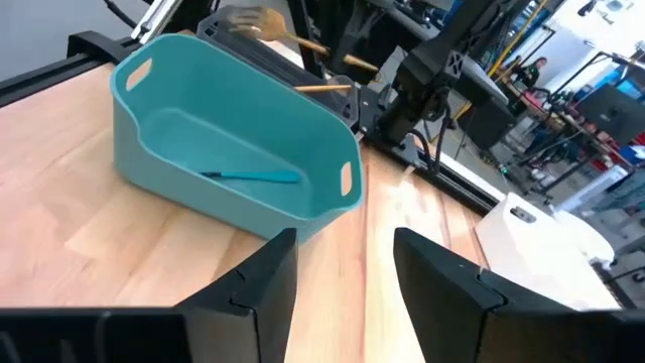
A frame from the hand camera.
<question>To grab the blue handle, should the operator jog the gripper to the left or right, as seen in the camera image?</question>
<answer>Left.</answer>
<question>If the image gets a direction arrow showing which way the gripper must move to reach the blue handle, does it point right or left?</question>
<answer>Left.</answer>
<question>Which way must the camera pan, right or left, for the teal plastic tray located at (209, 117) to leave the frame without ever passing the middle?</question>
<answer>Right.</answer>
